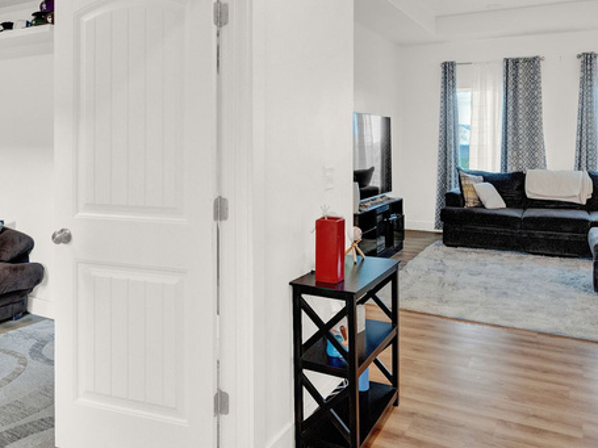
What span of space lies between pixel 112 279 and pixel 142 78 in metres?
0.82

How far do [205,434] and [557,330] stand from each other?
282cm

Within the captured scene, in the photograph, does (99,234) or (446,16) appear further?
(446,16)

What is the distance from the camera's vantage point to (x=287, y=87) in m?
2.28

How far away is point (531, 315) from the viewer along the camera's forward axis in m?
4.45

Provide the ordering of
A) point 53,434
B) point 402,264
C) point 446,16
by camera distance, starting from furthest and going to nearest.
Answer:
point 446,16 > point 402,264 > point 53,434

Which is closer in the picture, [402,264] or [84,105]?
[84,105]

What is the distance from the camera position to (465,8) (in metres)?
6.67

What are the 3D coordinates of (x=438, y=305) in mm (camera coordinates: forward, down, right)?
(4683, 595, 1063)

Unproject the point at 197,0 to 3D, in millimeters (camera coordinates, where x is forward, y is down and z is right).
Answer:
(2035, -842, -382)

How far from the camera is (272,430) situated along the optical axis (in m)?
2.41

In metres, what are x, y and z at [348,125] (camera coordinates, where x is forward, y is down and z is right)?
(2.93, -0.52, 0.25)

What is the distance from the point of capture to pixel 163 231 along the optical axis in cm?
221

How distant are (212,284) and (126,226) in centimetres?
43

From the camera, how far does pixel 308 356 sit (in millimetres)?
2572

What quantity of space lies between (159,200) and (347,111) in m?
1.18

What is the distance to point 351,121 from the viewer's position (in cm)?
290

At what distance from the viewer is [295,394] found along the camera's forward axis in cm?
256

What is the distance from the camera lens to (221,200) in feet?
6.98

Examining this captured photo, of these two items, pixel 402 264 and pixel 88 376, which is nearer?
pixel 88 376

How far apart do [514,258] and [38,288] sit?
4.78 meters

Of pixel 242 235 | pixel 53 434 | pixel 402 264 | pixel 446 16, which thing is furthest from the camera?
pixel 446 16

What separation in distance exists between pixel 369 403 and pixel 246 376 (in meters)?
0.81
